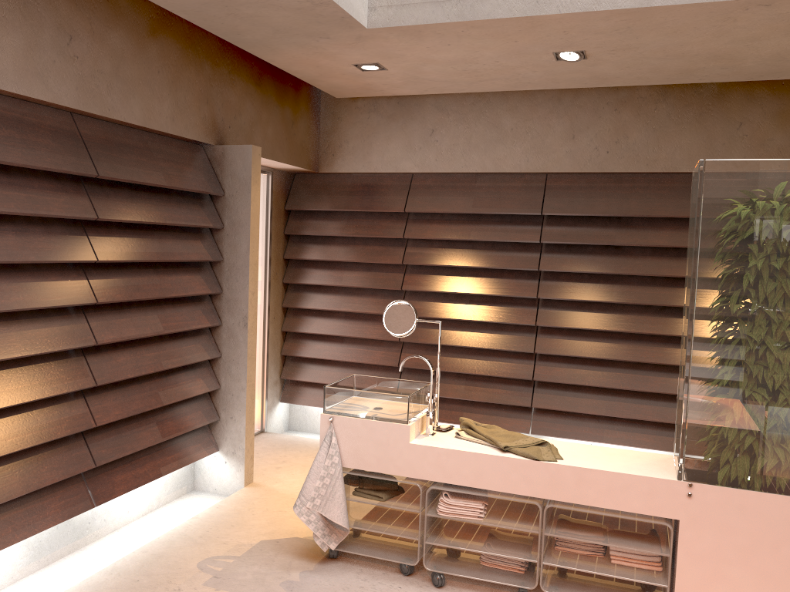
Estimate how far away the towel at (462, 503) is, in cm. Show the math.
Endpoints: (438, 503), (486, 511)
Physical size ≈ 21.6 cm
Size in the image = sqrt((486 - 438)^2 + (511 - 503)^2) = 49 px
Focal length ≈ 680 px
Depth = focal length * physical size / size in the image = 680 * 21.6 / 49 = 299.8 cm
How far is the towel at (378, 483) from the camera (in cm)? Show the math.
Endpoints: (358, 482), (399, 486)
Physical size ≈ 19.3 cm
Size in the image = sqrt((399 - 358)^2 + (486 - 482)^2) = 41 px
Depth = focal length * physical size / size in the image = 680 * 19.3 / 41 = 320.1 cm
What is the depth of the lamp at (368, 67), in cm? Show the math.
Endpoints: (356, 67), (383, 66)
Physical size ≈ 16.2 cm
Size in the image = sqrt((383 - 356)^2 + (67 - 66)^2) = 27 px
Depth = focal length * physical size / size in the image = 680 * 16.2 / 27 = 408.0 cm
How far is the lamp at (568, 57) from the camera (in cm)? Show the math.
Endpoints: (554, 56), (586, 56)
Physical size ≈ 16.7 cm
Size in the image = 586 - 554 = 32 px
Depth = focal length * physical size / size in the image = 680 * 16.7 / 32 = 354.9 cm
